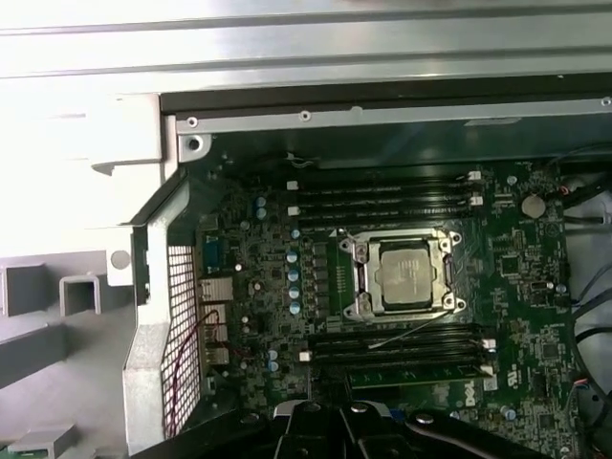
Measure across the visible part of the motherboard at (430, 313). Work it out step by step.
Real span ≈ 30.0 cm
Opposite edges: (205, 322), (569, 309)
Apparent span = √((569 − 205)² + (322 − 309)²) = 364 px
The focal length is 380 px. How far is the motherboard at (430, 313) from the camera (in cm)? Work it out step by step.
Depth = focal length × real span ÷ apparent span = 380 × 30.0 ÷ 364 = 31.3 cm
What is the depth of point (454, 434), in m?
0.101
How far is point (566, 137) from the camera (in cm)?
25.4
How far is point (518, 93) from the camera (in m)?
0.169
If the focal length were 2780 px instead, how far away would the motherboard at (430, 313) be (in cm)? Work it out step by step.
Depth = focal length × real span ÷ apparent span = 2780 × 30.0 ÷ 364 = 229.1 cm
